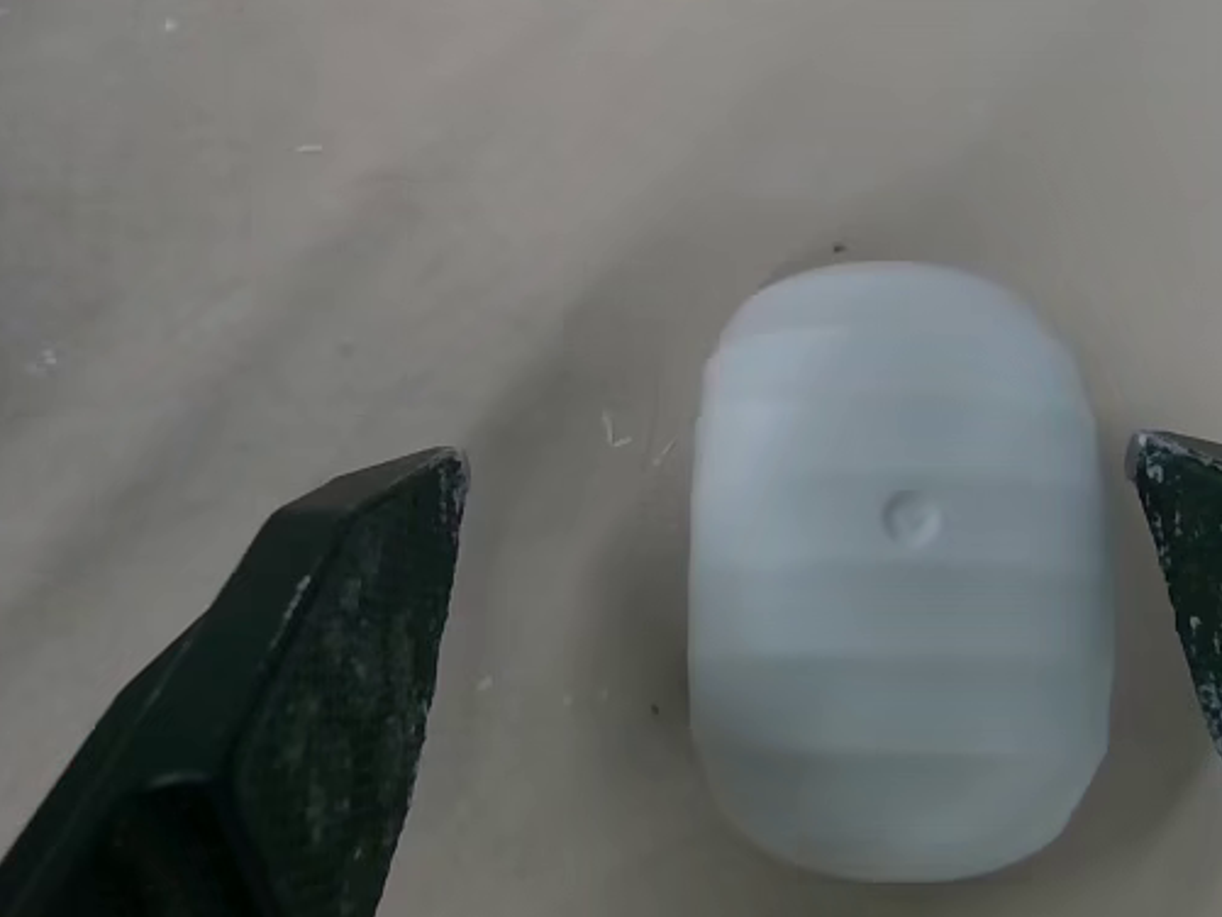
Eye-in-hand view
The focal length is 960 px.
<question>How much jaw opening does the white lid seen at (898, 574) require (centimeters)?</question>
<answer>The breadth of the white lid seen at (898, 574) is about 4.0 centimeters.</answer>
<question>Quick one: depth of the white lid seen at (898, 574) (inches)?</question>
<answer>The white lid seen at (898, 574) sits 3.3 inches from the camera.</answer>
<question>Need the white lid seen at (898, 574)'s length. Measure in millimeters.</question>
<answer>A ruler laid along the white lid seen at (898, 574) would read about 59 millimeters.</answer>
